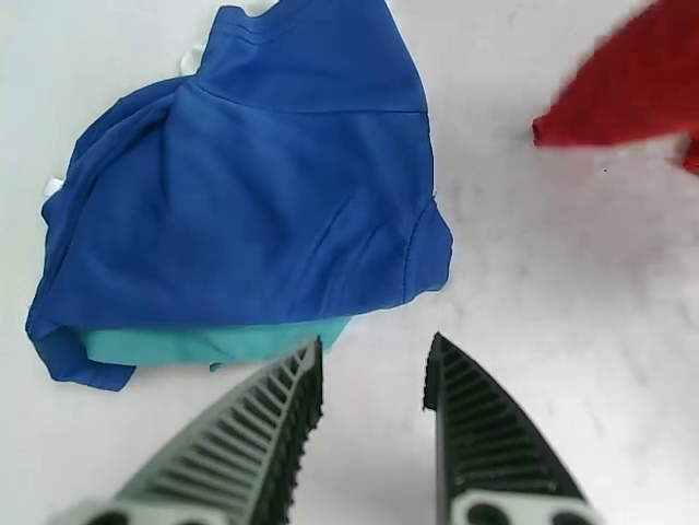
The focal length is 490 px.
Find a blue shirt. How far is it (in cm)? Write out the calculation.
Pixel: (251, 186)
Endpoints: (45, 223), (432, 147)
Size in pixels = sqrt((432 - 45)^2 + (223 - 147)^2) = 394 px
Real size ≈ 23.0 cm
Distance = focal length * real size / size in pixels = 490 * 23.0 / 394 = 28.6 cm
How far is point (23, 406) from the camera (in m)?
0.353
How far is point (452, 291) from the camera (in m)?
0.286
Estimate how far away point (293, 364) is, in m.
0.119
